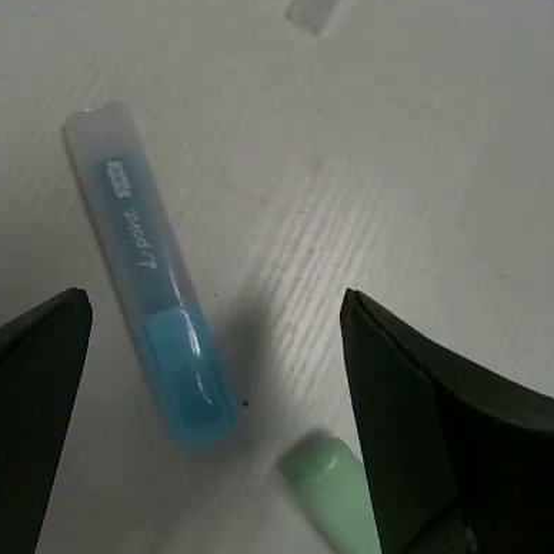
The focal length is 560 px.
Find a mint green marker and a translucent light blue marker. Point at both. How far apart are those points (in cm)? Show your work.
Mint green marker: at (336, 507), depth ≈ 18.4 cm
Translucent light blue marker: at (146, 319), depth ≈ 18.5 cm
Offset across the image ≈ 8.9 cm
Depth offset = 18.5 - 18.4 = 0.1 cm
Total distance = √(offset across the image² + depth offset²) = √(8.9² + 0.1²) = 8.9 cm
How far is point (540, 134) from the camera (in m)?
0.223
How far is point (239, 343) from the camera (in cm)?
19.8
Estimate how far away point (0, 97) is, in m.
0.197
